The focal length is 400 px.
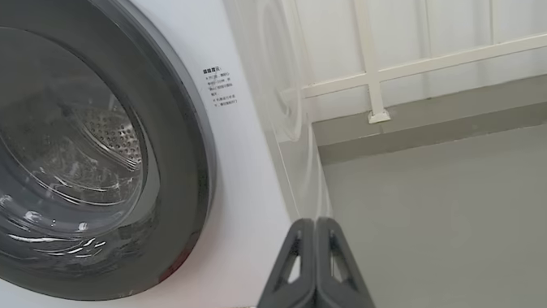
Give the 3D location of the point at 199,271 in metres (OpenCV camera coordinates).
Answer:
(-0.118, 0.185, 0.616)

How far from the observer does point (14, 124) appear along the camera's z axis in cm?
61.0

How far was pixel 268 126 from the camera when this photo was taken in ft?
1.749

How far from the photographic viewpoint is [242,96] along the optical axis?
0.497m

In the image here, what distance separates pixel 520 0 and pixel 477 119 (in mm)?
461

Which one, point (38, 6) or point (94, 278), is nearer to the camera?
point (38, 6)

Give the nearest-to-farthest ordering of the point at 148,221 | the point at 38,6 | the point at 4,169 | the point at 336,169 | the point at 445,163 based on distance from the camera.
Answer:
1. the point at 38,6
2. the point at 148,221
3. the point at 4,169
4. the point at 445,163
5. the point at 336,169

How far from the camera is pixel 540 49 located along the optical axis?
1405 millimetres

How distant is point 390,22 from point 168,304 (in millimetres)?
1209

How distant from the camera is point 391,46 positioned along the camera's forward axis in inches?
57.46

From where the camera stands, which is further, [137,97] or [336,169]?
[336,169]

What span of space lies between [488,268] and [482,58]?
33.14 inches

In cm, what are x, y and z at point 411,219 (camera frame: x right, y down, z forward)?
(34.6, 16.4, 97.3)

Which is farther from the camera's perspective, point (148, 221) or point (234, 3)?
point (148, 221)

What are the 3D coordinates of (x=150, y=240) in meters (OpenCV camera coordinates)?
(-0.175, 0.124, 0.565)

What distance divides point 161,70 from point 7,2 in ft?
0.618

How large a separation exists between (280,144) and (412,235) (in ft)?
1.636

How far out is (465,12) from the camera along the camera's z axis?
4.523ft

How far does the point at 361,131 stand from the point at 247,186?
92.7 cm

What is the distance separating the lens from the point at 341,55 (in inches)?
57.89

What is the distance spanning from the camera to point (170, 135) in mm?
486

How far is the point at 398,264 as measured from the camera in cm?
83.2

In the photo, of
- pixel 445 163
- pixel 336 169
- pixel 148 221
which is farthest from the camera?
pixel 336 169
